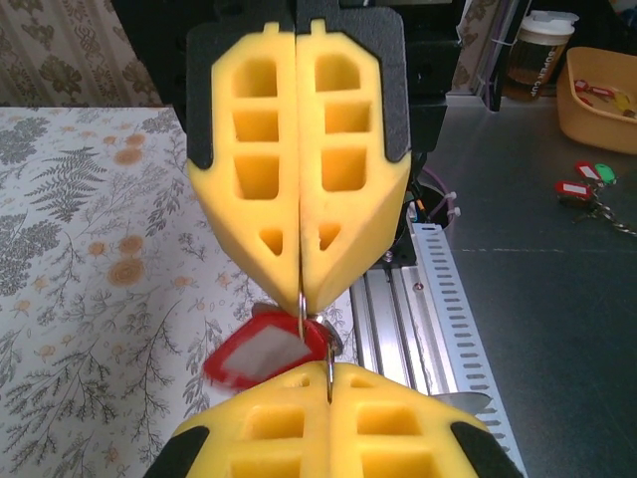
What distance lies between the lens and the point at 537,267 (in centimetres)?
47.2

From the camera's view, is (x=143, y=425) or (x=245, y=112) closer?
(x=245, y=112)

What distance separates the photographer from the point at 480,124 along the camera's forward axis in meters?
0.67

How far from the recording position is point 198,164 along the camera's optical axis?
0.09 metres

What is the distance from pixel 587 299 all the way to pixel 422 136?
0.42 metres

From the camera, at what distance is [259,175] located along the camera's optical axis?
3.56 inches

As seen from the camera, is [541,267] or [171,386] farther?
[541,267]

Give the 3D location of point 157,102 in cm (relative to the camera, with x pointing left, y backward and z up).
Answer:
(31.0, -72.6, 25.9)

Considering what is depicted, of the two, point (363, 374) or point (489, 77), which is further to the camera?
point (489, 77)

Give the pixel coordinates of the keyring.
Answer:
(328, 358)

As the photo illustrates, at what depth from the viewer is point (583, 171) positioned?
588 mm

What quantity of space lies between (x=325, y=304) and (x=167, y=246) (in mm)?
424

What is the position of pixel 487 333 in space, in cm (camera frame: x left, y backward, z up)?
(-17.7, -41.4, -10.0)

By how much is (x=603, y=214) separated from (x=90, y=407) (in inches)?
25.74

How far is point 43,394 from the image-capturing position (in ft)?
1.16

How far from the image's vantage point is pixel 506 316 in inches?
16.82

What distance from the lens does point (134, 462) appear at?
0.32m

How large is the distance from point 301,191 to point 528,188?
0.57m
